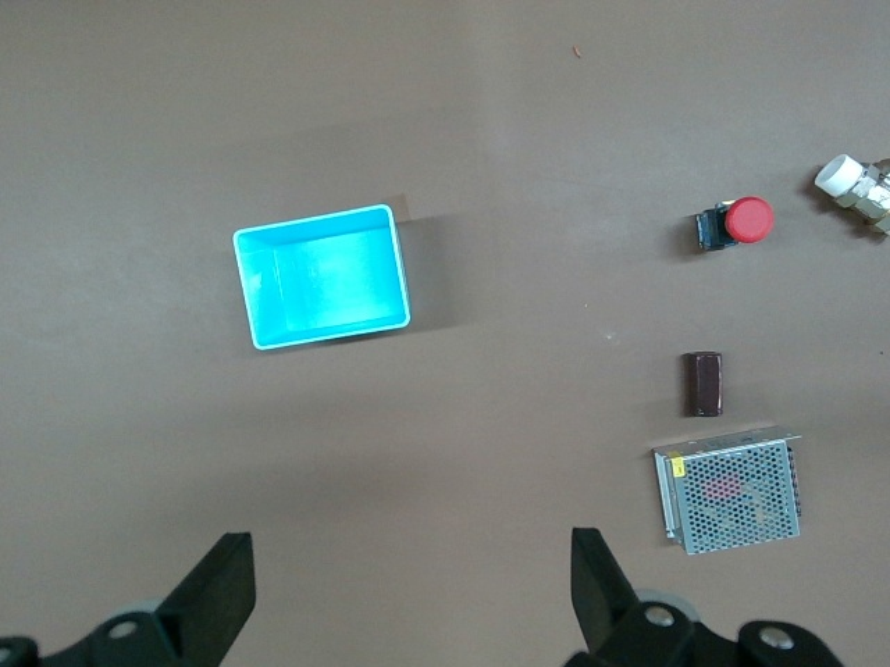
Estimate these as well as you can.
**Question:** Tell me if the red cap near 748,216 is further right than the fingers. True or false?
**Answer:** True.

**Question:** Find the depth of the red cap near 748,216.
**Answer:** 0.454 m.

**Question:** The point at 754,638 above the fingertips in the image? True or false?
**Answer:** False.

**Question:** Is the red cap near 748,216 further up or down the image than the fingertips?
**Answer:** Up.

